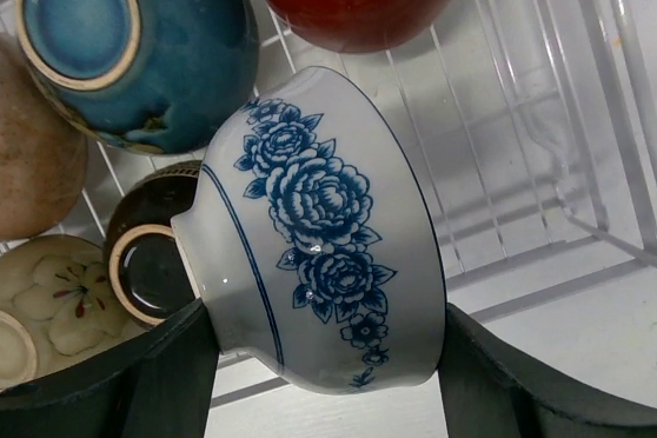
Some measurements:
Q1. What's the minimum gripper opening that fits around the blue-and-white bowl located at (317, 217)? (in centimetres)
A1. 6.7 cm.

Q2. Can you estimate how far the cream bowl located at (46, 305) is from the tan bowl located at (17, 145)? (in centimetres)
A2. 8.9 cm.

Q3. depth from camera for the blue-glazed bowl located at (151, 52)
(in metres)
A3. 0.206 m.

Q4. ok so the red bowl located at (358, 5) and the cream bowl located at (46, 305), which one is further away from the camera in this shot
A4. The cream bowl.

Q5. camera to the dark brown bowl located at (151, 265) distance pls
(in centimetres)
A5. 23.2 cm.

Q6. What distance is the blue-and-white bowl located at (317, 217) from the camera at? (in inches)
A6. 4.5 in.

